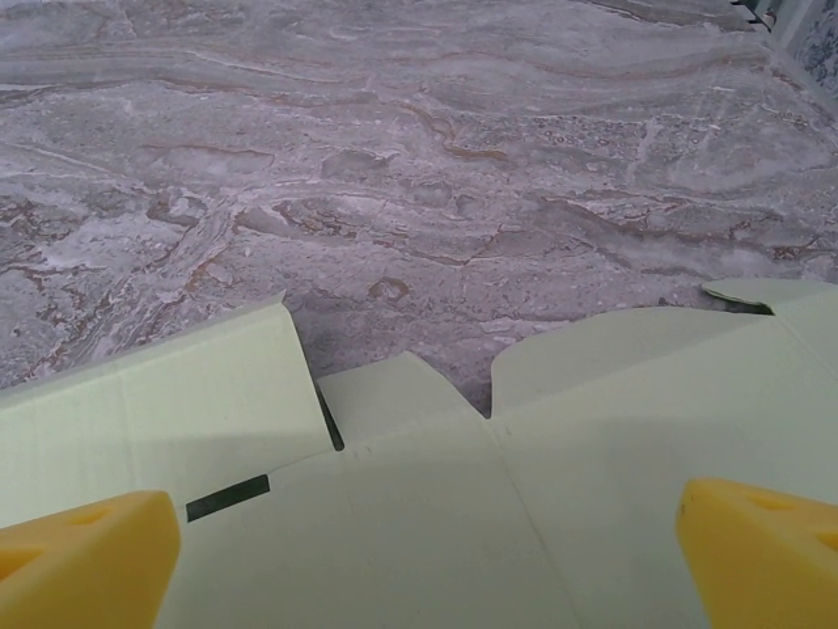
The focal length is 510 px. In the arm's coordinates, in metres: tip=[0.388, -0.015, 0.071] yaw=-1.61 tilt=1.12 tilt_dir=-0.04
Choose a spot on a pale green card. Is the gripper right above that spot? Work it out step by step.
Pale green card: at (524, 498)
Going straight down, the gripper lands at: (426, 556)
Error right in the picture ~ 0.025 m
Error up in the picture ~ 0.014 m
Picture right, in the arm's axes = (cos(yaw), sin(yaw)) = (cos(-1.61), sin(-1.61)) = (-0.039, -0.999)
Picture up, in the arm's axes = (-sin(yaw), cos(yaw)) = (0.999, -0.039)
Move = error right * picture right + error up * picture up = 0.025 * (-0.039, -0.999) + 0.014 * (0.999, -0.039) = (0.013, -0.026) m
Goal = tip + move = (0.388, -0.015) + (0.013, -0.026) = (0.401, -0.041) m
Distance to move = sqrt(0.013**2 + (-0.026)**2) = 0.029 m
Lined up (within 0.02 m)? 0.029 >= 0.02, so no
